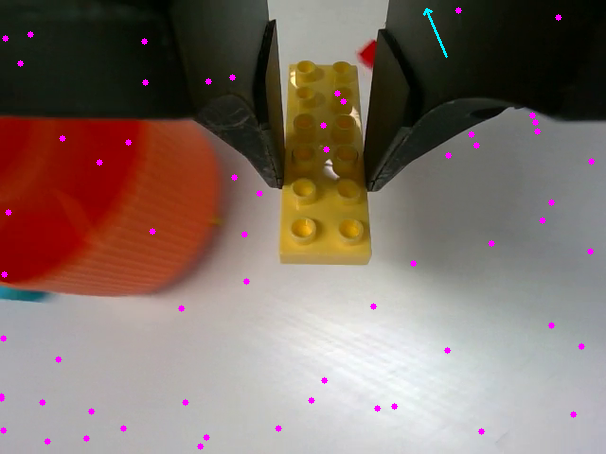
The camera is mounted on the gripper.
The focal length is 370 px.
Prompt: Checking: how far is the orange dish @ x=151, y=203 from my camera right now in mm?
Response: 206mm.

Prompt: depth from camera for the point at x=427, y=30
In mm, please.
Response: 72mm.

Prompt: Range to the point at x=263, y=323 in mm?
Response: 237mm.

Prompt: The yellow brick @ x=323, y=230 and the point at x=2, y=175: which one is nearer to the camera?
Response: The yellow brick @ x=323, y=230.

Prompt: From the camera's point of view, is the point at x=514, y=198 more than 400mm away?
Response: No.

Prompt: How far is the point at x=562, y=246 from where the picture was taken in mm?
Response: 193mm.

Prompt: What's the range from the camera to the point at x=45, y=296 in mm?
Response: 308mm.

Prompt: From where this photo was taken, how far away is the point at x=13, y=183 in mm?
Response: 189mm.

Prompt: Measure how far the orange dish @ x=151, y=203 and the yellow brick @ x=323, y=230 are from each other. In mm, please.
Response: 119mm.

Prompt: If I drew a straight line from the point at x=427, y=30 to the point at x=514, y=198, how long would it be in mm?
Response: 166mm.

